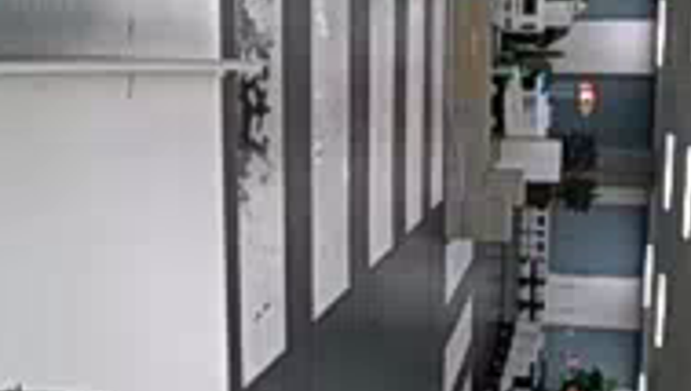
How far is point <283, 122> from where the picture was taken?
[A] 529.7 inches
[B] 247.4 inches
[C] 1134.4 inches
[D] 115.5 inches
[D] 115.5 inches

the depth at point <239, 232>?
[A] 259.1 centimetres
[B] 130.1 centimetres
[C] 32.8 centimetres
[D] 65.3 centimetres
[A] 259.1 centimetres

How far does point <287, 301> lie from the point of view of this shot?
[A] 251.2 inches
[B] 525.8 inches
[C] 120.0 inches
[C] 120.0 inches

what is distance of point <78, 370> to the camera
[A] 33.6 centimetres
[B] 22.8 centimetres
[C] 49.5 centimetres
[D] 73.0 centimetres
[C] 49.5 centimetres

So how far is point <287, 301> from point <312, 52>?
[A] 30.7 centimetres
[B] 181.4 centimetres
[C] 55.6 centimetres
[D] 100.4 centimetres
[D] 100.4 centimetres

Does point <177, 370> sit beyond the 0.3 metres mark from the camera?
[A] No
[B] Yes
[B] Yes

